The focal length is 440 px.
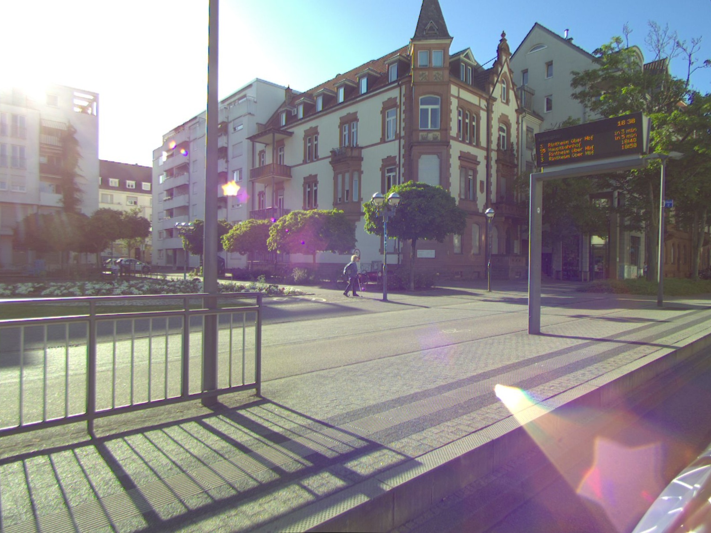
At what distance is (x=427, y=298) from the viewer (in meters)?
17.1

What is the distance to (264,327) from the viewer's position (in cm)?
964

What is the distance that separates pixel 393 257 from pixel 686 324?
22.9 meters

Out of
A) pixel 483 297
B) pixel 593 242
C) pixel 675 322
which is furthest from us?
pixel 593 242

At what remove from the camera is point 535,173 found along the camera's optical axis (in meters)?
8.08

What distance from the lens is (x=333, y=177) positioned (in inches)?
1421

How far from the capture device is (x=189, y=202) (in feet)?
188

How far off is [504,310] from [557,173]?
5.39 m

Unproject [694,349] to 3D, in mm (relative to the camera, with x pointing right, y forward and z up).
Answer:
(5181, 7059, -1222)

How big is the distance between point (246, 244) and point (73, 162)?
84.7 ft

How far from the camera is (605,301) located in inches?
586

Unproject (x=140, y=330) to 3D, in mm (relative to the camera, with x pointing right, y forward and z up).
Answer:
(-4532, 9076, -1295)

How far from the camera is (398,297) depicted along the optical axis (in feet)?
56.1

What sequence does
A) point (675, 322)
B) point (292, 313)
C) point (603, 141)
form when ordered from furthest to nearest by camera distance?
point (292, 313) > point (675, 322) > point (603, 141)

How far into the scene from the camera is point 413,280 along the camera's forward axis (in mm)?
22291

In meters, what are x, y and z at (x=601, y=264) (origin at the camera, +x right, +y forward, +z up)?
(20.41, 37.89, 0.21)

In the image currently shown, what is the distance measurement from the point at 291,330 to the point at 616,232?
3443cm

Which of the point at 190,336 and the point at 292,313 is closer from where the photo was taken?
the point at 190,336

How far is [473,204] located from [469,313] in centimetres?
2225

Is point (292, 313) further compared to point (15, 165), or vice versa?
point (15, 165)

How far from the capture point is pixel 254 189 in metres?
47.1

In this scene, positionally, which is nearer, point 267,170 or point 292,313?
point 292,313

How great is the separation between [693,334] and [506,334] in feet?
9.52
